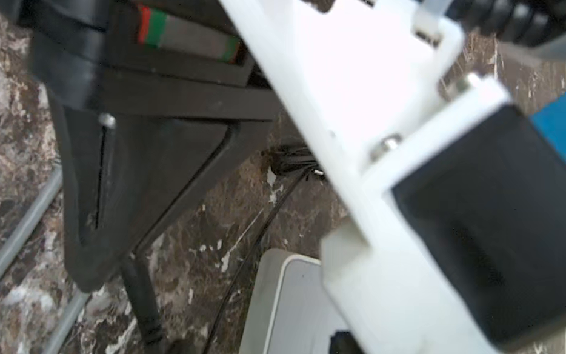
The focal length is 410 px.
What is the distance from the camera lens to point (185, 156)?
0.101 metres

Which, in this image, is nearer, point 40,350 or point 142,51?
point 142,51

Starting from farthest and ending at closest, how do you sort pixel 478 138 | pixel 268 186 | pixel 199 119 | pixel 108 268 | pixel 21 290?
1. pixel 268 186
2. pixel 21 290
3. pixel 108 268
4. pixel 199 119
5. pixel 478 138

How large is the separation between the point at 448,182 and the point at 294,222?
0.690 ft

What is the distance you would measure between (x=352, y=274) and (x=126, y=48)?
0.056 meters

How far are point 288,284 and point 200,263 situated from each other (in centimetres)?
5.1

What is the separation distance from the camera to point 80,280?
138mm

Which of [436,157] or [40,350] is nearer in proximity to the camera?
[436,157]

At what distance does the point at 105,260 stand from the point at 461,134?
0.355 ft

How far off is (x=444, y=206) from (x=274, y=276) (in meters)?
0.185

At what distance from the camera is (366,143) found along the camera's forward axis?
7.5 centimetres

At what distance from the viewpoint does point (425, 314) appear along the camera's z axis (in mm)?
72

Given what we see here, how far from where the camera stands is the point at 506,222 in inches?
2.54

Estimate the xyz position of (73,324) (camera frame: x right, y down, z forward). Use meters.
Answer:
(-0.097, 0.063, 0.194)

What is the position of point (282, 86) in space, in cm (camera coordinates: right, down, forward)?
(0.0, -1.6, 7.5)

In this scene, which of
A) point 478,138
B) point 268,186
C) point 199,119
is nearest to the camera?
point 478,138

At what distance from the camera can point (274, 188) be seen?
26.3cm

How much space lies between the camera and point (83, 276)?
0.447 feet

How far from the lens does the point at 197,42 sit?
0.083 metres

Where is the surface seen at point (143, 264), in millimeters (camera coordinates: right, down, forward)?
(-46, 26, 135)

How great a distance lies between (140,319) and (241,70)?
0.263ft

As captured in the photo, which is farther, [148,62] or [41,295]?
[41,295]

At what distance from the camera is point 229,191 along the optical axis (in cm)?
24.3
